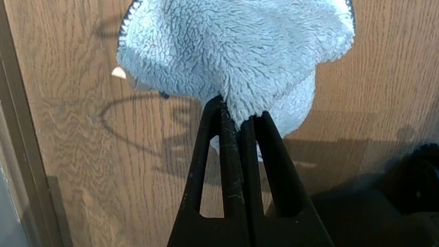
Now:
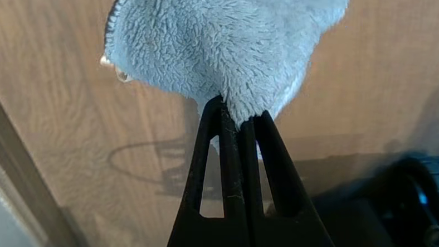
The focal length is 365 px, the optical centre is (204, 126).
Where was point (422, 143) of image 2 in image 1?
[436, 132]
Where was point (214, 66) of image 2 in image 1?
moved
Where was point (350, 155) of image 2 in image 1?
[361, 141]
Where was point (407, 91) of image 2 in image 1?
[422, 65]
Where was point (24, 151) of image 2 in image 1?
[23, 95]
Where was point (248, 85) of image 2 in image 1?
moved
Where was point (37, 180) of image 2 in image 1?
[30, 133]
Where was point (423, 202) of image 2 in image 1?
out of view
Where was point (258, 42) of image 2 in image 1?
moved
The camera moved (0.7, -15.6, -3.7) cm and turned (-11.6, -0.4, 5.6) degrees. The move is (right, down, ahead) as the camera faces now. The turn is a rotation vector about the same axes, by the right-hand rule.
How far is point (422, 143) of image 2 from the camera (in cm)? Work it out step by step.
Match in image 1: (436, 132)
Lens distortion: small
Without the rotation = (436, 132) rotated by (11.6, 0.4, -5.6) degrees = (441, 34)
Shift in y = 34 − 143 = -109 px
Pixels from centre = 34 − 126 = -92 px
Depth = (focal length × move down − pixels from centre × move ahead) / shift = (365 × (-15.6) − (-92) × (-3.7)) / (-109) = (-5694 − 340.4) / (-109) = -6034.4 / (-109) = 55.4 cm
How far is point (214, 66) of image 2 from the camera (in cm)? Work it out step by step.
Match in image 1: it moved, so can't triangulate
Depth by eye ≈ 12.8 cm
